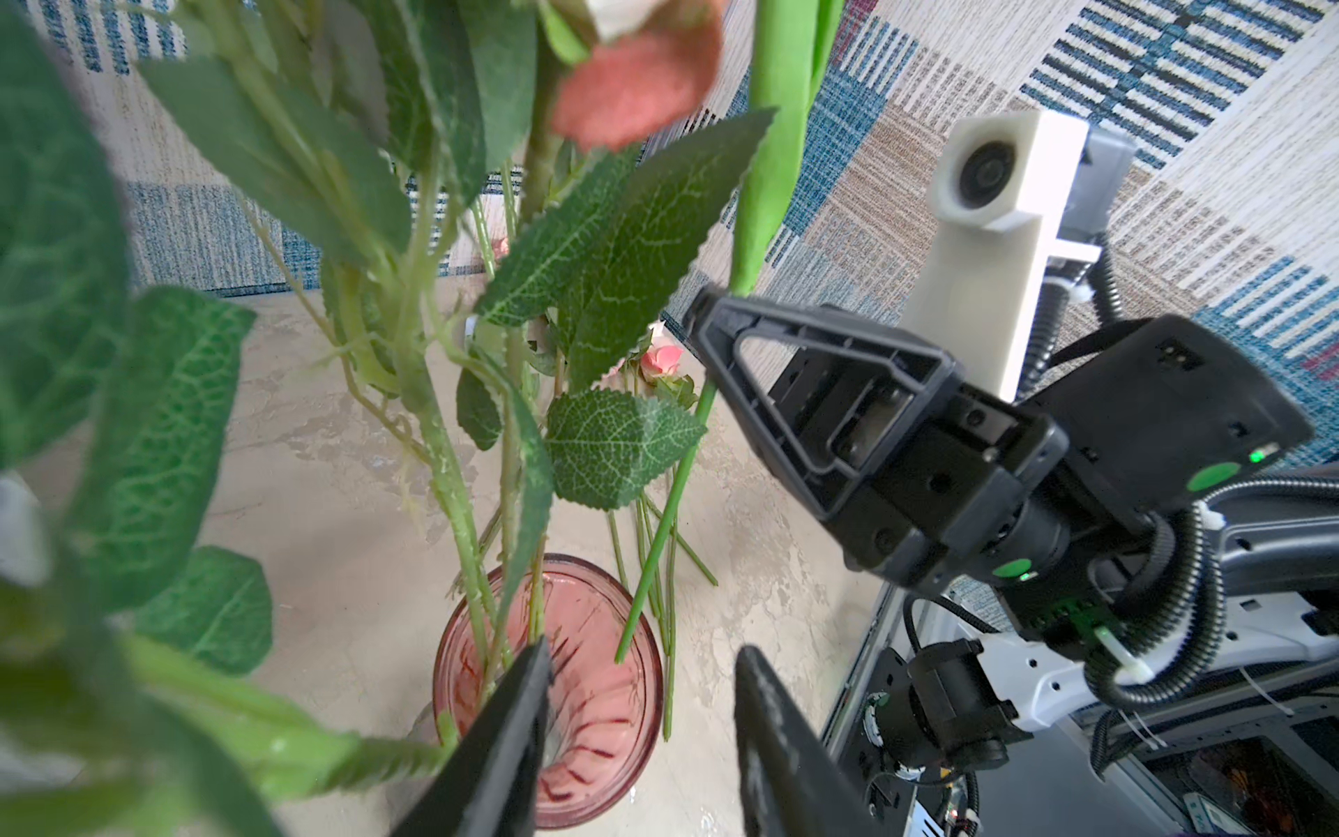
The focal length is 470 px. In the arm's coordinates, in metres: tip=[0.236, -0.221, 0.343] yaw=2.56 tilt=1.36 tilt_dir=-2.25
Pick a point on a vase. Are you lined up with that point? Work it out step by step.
Vase: at (607, 699)
Where the gripper would land, going straight down: below the image
Gap right in the image ≈ 0.044 m
Gap up in the image ≈ 0.048 m
Image right, in the arm's axes = (cos(yaw), sin(yaw)) = (cos(2.56), sin(2.56)) = (-0.836, 0.549)
Image up, in the arm's axes = (-sin(yaw), cos(yaw)) = (-0.549, -0.836)
Move = gap right · image right + gap up · image up = 0.044 · (-0.836, 0.549) + 0.048 · (-0.549, -0.836) = (-0.063, -0.016) m
New position = tip + move = (0.236, -0.221) + (-0.063, -0.016) = (0.173, -0.237) m
Distance to move = √((-0.063)² + (-0.016)²) = 0.065 m
Lined up (within 0.02 m)? 0.065 ≥ 0.02, so no
